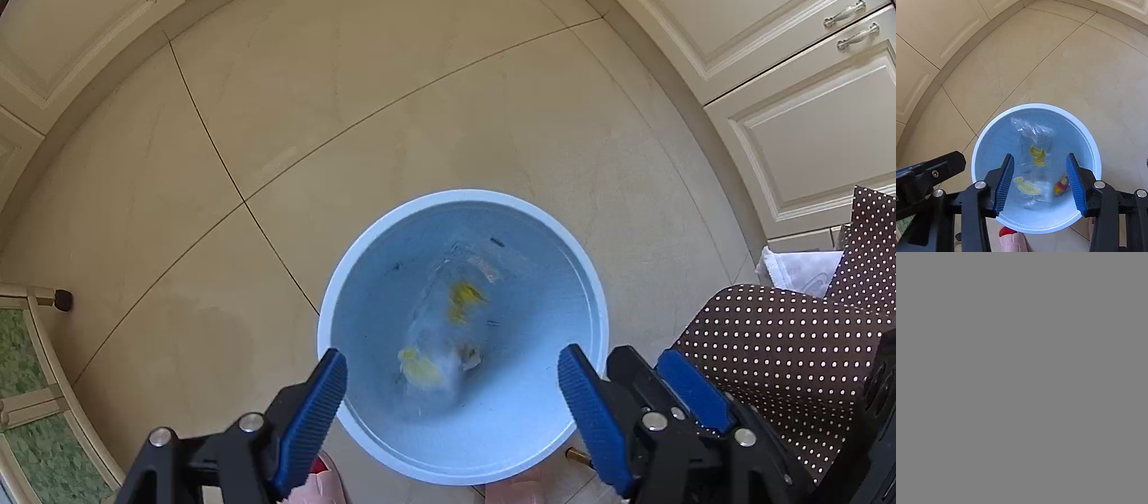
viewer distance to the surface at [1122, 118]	433 millimetres
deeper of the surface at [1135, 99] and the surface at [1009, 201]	the surface at [1135, 99]
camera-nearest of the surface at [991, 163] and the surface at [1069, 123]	the surface at [1069, 123]
